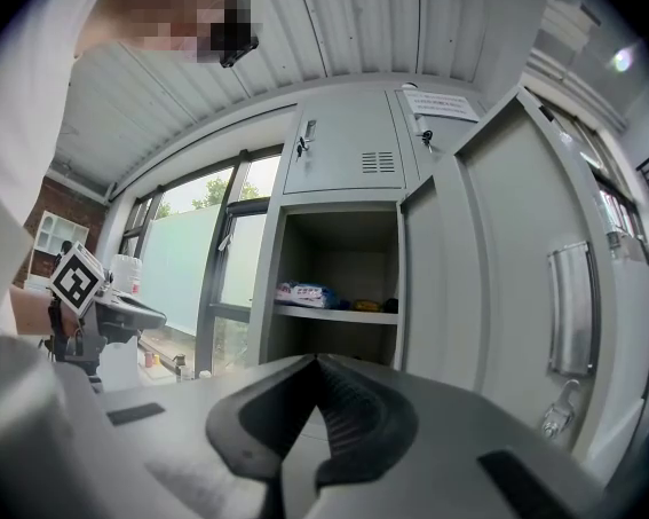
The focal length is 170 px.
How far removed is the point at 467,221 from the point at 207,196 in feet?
6.48

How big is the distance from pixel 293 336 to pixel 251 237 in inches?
37.61

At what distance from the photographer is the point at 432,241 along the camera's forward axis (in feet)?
0.74

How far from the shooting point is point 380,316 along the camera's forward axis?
310mm

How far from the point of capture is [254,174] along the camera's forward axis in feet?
4.81

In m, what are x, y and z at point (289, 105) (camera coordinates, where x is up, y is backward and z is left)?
(1.258, -1.138, 0.282)

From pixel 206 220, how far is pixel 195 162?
83.1 cm

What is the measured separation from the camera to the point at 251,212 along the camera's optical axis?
1254mm

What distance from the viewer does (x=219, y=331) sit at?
1113 millimetres

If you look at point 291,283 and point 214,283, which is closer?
point 291,283

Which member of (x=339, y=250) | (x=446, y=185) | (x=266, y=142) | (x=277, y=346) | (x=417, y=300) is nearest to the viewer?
(x=446, y=185)

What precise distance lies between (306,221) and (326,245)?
22.7cm

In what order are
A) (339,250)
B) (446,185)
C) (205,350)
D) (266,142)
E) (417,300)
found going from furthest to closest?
(266,142) → (205,350) → (339,250) → (417,300) → (446,185)

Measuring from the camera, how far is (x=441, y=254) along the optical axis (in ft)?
0.66

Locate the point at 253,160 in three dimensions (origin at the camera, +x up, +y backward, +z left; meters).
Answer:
(0.976, -1.509, 0.693)

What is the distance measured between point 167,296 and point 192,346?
0.61 meters

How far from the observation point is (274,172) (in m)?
1.40

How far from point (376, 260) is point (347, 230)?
26.5cm

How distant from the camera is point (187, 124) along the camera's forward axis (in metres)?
1.28

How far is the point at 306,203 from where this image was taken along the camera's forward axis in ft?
1.14

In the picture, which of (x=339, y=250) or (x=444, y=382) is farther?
(x=339, y=250)

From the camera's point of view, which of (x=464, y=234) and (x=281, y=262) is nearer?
(x=464, y=234)

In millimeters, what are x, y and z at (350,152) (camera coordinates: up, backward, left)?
(244, -361, -61)
